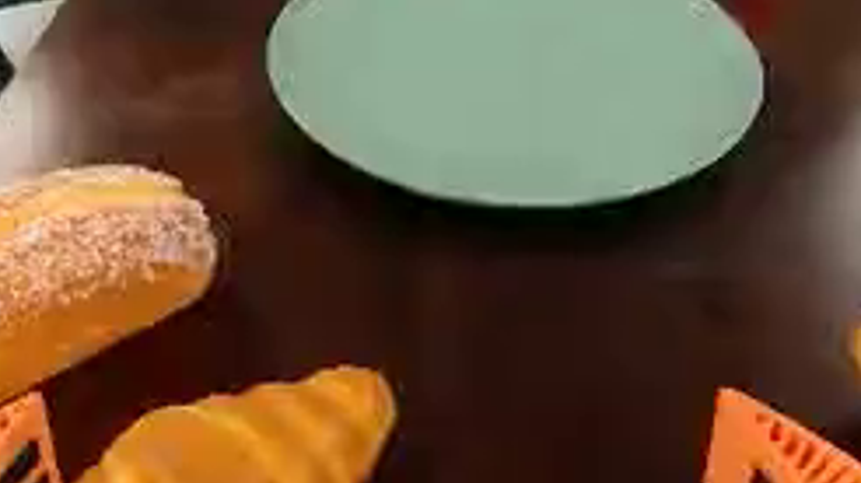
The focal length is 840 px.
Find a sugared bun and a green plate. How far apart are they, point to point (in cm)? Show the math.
Sugared bun: at (26, 278), depth ≈ 27.6 cm
Green plate: at (477, 68), depth ≈ 44.1 cm
Gap in the image plane ≈ 19.8 cm
Depth gap = 44.1 - 27.6 = 16.5 cm
Total distance = √(gap in the image plane² + depth gap²) = √(19.8² + 16.5²) = 25.8 cm
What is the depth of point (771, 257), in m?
0.354
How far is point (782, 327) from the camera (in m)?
0.327
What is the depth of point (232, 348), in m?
0.320
